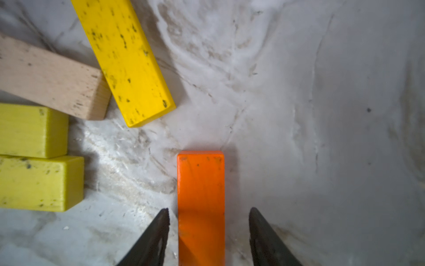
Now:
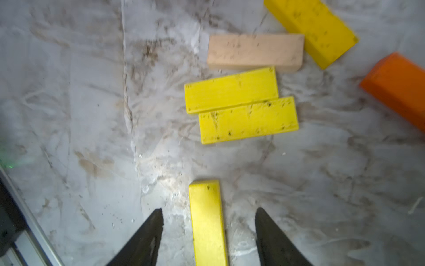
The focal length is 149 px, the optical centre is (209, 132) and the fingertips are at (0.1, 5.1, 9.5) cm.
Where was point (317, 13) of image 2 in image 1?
[127, 46]
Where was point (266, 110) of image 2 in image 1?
[22, 174]
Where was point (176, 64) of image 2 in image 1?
out of view
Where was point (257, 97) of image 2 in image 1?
[13, 150]
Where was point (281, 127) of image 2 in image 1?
[38, 203]
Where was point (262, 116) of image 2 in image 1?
[15, 181]
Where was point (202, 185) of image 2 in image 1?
out of view
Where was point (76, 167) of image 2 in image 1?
out of view
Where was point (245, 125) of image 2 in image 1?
out of view
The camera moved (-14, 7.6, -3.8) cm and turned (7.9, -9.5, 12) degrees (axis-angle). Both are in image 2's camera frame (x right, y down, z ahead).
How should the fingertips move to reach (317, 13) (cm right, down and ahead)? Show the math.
In image 1: (127, 46)
Lens distortion: small
Without the rotation = (127, 46) rotated by (-7.9, 9.5, -12) degrees = (149, 90)
Disparity in x = 149 - 317 = -168 px
Pixels from centre = 149 - 209 = -60 px
Depth = (focal length · move right - pixels from centre · move ahead) / disparity = (149 · (-14) - (-60) · (-3.8)) / (-168) = (-2086 - 228) / (-168) = -2314 / (-168) = 13.8 cm
Right of the camera ≈ 10.1 cm
Down from the camera ≈ -10.2 cm
From the fingertips = (right, down, depth) - fingertips = (10.1, -10.2, 13.8) - (0.1, 5.1, 9.5) = (10.0, -15.3, 4.3) cm
Would the fingertips close on that exact spot? no
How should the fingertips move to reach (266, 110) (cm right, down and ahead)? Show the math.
In image 1: (22, 174)
Lens distortion: small
Without the rotation = (22, 174) rotated by (-7.9, 9.5, -12) degrees = (79, 220)
Disparity in x = 79 - 266 = -187 px
Pixels from centre = 79 - 209 = -130 px
Depth = (focal length · move right - pixels from centre · move ahead) / disparity = (149 · (-14) - (-130) · (-3.8)) / (-187) = (-2086 - 494) / (-187) = -2580 / (-187) = 13.8 cm
Right of the camera ≈ 5.3 cm
Down from the camera ≈ -1.8 cm
From the fingertips = (right, down, depth) - fingertips = (5.3, -1.8, 13.8) - (0.1, 5.1, 9.5) = (5.2, -6.9, 4.3) cm
Would the fingertips close on that exact spot? no
